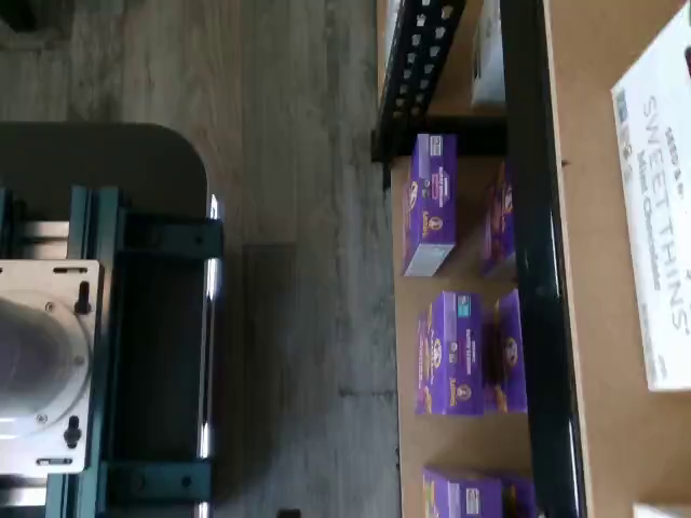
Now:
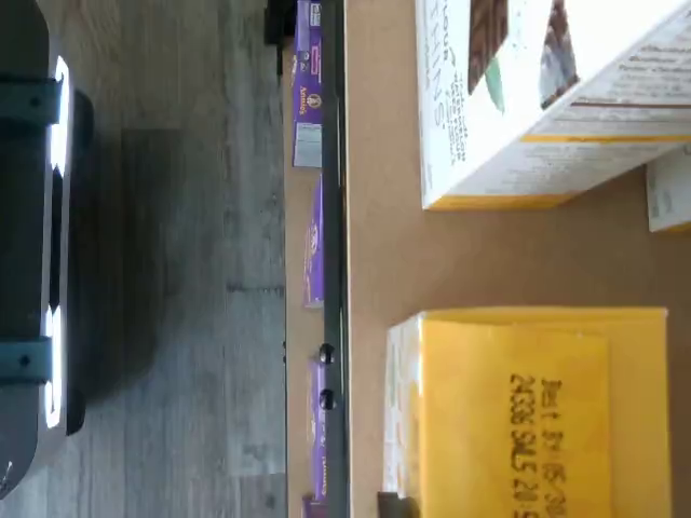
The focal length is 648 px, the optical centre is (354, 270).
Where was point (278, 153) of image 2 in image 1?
[384, 262]
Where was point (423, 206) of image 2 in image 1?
[650, 388]
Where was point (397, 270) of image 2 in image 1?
[631, 450]
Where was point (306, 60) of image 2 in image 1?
[427, 187]
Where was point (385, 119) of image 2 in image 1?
[608, 309]
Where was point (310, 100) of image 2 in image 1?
[431, 223]
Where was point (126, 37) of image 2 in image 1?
[247, 160]
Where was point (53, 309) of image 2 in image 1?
[203, 428]
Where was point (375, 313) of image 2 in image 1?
[613, 492]
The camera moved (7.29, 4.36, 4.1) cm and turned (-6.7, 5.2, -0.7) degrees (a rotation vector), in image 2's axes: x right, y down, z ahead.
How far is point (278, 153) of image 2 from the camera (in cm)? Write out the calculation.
In image 1: (384, 262)
Lens distortion: small
With the camera's turn undone = (384, 262) rotated by (6.7, -5.2, 0.7) degrees = (326, 186)
Disparity in x = 326 - 278 = 48 px
Pixels from centre = 326 - 354 = -28 px
Depth = (focal length × move right - pixels from centre × move ahead) / disparity = (648 × 7.29 - (-28) × 4.1) / 48 = (4723.92 - (-114.8)) / 48 = 4838.72 / 48 = 100.8 cm
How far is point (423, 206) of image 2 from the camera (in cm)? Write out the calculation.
In image 1: (650, 388)
Lens distortion: small
With the camera's turn undone = (650, 388) rotated by (6.7, -5.2, 0.7) degrees = (577, 311)
Disparity in x = 577 - 423 = 154 px
Pixels from centre = 577 - 354 = 223 px
Depth = (focal length × move right - pixels from centre × move ahead) / disparity = (648 × 7.29 - 223 × 4.1) / 154 = (4723.92 - 914.3) / 154 = 3809.62 / 154 = 24.7 cm
